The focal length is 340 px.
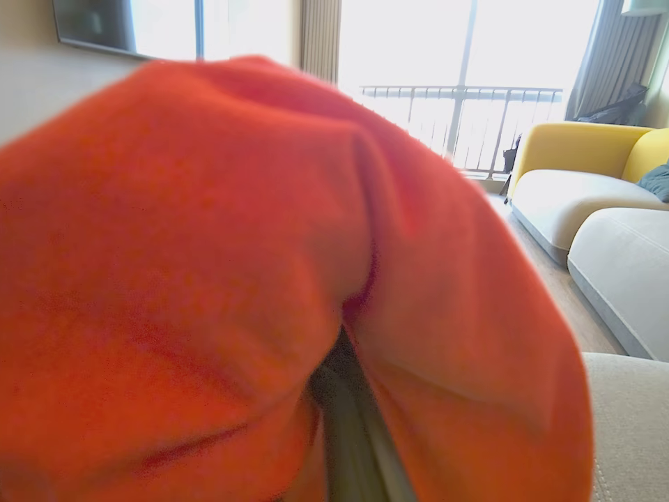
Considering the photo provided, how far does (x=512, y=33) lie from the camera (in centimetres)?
333.6

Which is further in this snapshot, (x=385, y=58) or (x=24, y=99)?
(x=385, y=58)

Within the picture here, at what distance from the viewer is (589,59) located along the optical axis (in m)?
3.079

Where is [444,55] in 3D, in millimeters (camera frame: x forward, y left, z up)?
(3519, -1088, 1934)

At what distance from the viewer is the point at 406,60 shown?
11.835 ft

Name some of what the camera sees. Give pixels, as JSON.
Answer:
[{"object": "cloth", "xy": [171, 278]}]

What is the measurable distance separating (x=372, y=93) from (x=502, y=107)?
127.6cm

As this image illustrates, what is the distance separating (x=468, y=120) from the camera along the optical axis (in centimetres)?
362.0

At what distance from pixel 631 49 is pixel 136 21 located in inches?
146.41

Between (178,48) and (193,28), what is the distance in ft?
0.682

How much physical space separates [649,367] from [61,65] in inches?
77.61

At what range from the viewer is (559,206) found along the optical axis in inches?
65.46

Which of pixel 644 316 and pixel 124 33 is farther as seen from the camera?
pixel 124 33

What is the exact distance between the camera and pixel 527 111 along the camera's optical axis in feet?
11.354

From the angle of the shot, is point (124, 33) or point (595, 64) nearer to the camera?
point (124, 33)

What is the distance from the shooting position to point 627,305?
3.374ft

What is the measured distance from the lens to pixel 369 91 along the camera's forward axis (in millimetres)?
3723

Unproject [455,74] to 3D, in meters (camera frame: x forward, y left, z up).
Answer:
(3.541, -1.194, 1.751)
